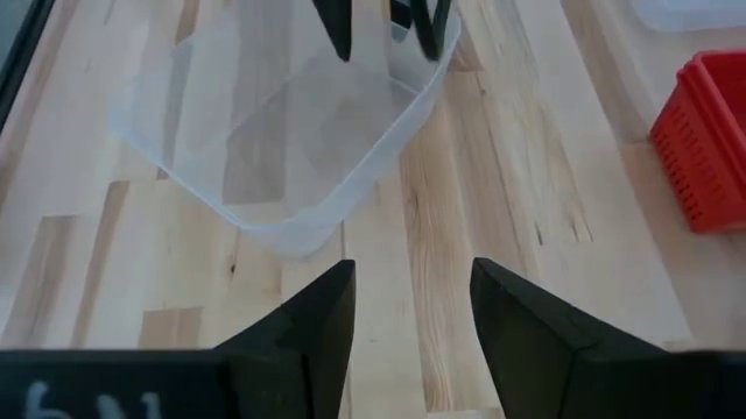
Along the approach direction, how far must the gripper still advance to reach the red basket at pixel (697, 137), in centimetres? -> About 15.4 cm.
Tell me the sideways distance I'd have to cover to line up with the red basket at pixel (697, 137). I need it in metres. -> 0.198 m right.
